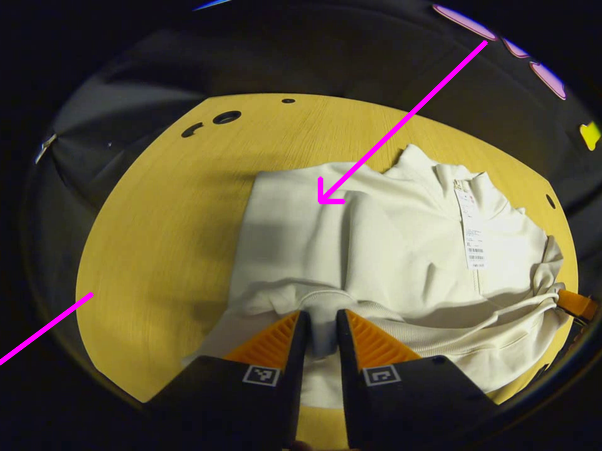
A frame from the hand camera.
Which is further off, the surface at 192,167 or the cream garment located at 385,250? the surface at 192,167
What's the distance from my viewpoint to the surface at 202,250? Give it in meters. about 0.180 m
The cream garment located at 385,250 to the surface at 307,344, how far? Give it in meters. about 0.110 m
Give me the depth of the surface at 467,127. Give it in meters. about 0.282 m
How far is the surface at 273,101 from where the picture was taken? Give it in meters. about 0.337 m
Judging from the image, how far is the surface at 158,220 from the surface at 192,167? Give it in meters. about 0.096 m
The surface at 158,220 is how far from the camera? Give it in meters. about 0.200 m
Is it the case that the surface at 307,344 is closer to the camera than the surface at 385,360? no
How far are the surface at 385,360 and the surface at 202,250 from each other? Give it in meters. about 0.182 m
